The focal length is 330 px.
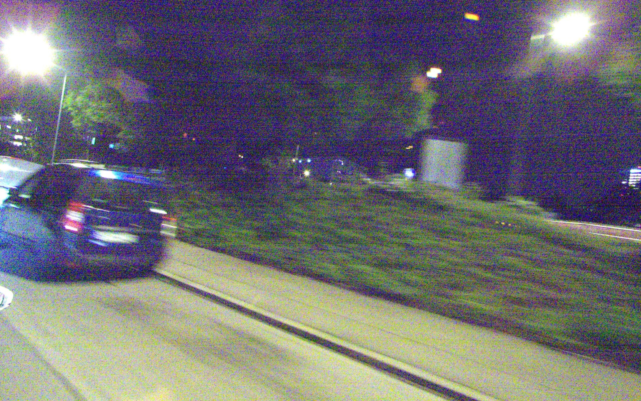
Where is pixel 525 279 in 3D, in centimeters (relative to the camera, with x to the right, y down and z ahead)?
(414, 137, 668)

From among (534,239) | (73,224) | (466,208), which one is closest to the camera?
(73,224)

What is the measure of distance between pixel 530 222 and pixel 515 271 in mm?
2092

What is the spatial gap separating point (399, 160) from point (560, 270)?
50.7 feet

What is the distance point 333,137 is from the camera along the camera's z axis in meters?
12.4

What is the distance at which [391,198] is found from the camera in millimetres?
11261

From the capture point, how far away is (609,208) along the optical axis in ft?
227

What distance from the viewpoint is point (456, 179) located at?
1227 centimetres

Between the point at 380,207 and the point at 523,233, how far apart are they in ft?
13.4

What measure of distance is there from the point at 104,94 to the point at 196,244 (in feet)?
29.6

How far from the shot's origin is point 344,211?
10.8m

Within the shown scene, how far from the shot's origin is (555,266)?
6929 mm

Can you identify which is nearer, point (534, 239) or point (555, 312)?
point (555, 312)

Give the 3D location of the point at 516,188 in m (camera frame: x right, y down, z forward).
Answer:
(7.20, -0.75, 12.19)

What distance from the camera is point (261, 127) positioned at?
1185 centimetres

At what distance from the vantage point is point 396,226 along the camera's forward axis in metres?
9.41

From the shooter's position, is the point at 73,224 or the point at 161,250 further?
the point at 161,250

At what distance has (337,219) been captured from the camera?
10.4m

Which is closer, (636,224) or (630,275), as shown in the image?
(630,275)

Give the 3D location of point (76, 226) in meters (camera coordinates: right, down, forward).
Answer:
(-3.49, 0.22, 4.68)

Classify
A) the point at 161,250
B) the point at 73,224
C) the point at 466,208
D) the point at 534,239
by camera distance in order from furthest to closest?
the point at 466,208 → the point at 534,239 → the point at 161,250 → the point at 73,224

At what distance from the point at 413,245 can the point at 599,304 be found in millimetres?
3589

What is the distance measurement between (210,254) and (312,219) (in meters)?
3.18
